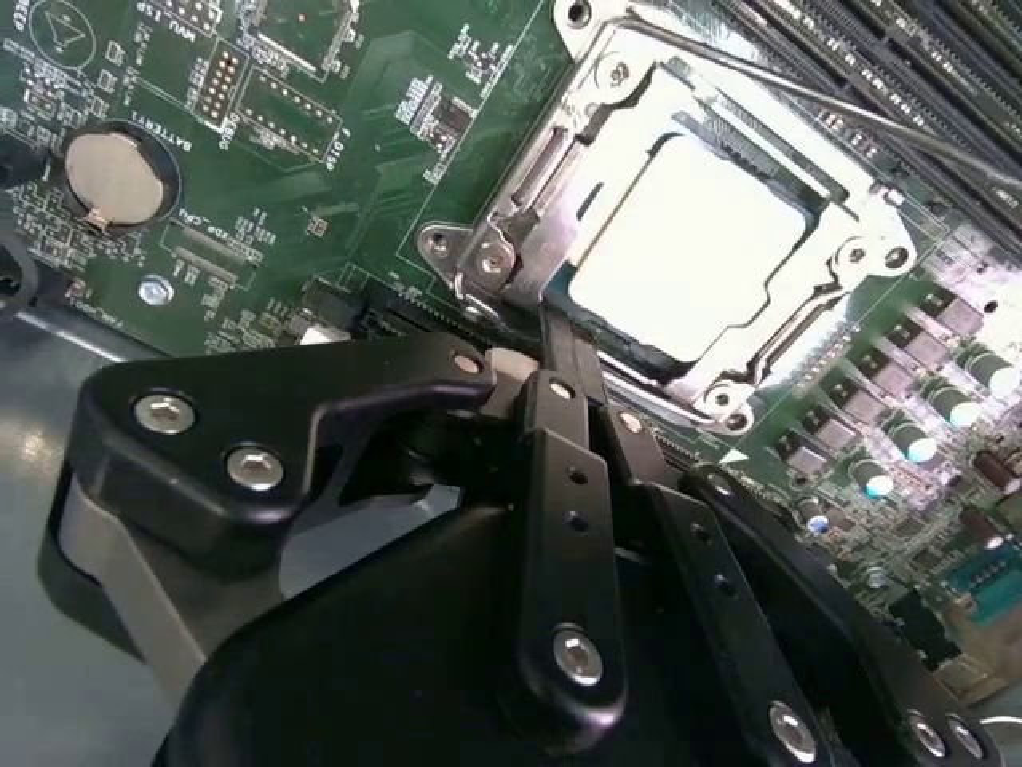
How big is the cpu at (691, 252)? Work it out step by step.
Real size ~ 4.3 cm
Endpoints: (634, 336), (746, 173)
Size in the image = sqrt((746 - 634)**2 + (336 - 173)**2) = 198 px
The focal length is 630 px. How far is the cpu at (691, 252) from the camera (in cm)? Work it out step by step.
Depth = focal length * real size / size in the image = 630 * 4.3 / 198 = 13.7 cm
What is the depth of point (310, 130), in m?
0.136
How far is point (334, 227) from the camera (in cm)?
14.7
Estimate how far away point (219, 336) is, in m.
0.161
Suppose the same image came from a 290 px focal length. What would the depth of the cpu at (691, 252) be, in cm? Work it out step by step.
Depth = focal length * real size / size in the image = 290 * 4.3 / 198 = 6.3 cm
